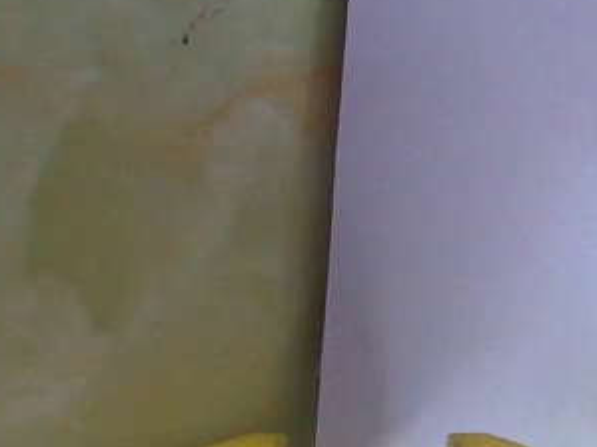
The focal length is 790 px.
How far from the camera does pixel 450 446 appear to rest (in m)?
0.09

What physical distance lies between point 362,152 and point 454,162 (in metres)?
0.02

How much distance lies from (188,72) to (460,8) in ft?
0.12

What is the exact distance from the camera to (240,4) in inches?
2.97

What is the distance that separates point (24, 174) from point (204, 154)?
1.7 centimetres

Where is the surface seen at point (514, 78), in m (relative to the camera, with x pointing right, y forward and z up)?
(0.029, 0.101, 0.019)

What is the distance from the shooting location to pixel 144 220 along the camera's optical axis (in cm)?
7.6

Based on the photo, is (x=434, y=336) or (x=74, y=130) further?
(x=434, y=336)

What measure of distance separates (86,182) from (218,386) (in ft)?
0.09

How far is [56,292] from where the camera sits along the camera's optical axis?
7.4 centimetres

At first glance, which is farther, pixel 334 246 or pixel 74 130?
pixel 334 246

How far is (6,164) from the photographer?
0.222 feet

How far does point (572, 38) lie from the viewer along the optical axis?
0.11 m

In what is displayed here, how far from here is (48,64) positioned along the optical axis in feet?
0.22

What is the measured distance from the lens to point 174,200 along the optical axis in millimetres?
78

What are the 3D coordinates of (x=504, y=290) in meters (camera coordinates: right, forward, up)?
(0.030, 0.113, -0.010)

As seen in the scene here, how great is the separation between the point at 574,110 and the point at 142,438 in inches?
2.88

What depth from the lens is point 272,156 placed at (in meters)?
0.08

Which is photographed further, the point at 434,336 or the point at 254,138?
the point at 434,336

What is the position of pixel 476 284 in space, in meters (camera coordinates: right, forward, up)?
(0.025, 0.109, -0.008)
